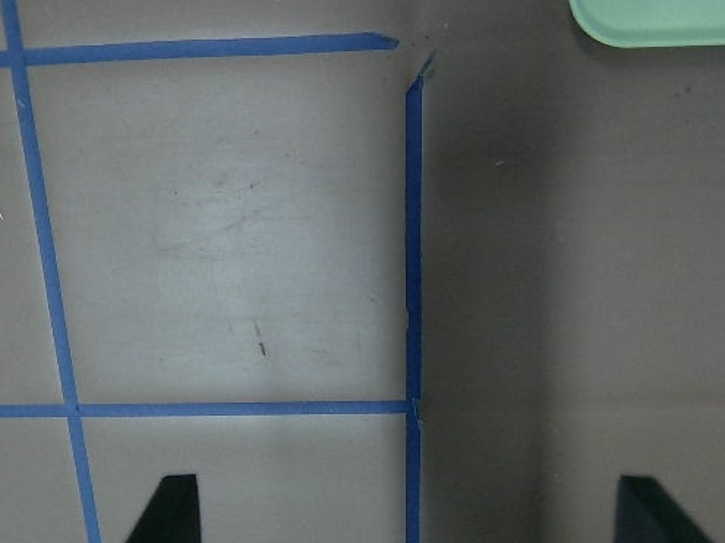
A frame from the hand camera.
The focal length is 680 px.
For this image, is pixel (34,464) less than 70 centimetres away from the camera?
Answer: Yes.
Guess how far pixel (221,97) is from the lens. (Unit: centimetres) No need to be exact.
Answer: Around 41 centimetres.
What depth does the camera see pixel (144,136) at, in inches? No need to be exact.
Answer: I'd estimate 17 inches.
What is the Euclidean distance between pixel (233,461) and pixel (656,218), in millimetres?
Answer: They're about 327 millimetres apart.
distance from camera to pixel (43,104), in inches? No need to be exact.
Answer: It's about 16 inches away.
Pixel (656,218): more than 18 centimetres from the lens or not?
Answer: Yes.
